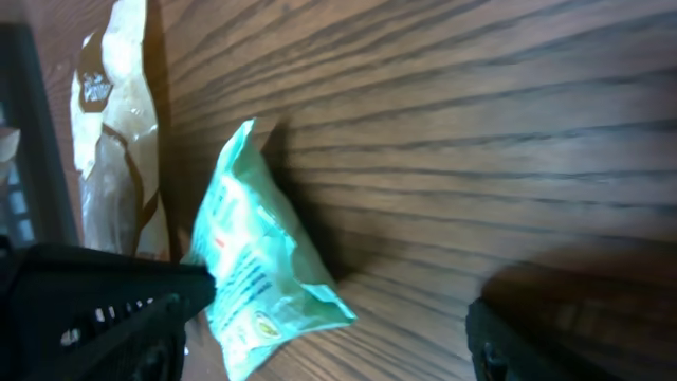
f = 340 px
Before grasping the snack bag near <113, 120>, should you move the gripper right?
no
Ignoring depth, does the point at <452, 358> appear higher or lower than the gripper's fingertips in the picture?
lower
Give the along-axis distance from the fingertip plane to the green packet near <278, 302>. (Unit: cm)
roughly 1.6 cm
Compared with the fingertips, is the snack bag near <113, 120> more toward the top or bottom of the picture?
top
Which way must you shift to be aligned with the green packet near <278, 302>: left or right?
left
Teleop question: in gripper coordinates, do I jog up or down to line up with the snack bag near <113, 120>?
up
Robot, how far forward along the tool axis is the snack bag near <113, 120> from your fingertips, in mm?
roughly 134 mm
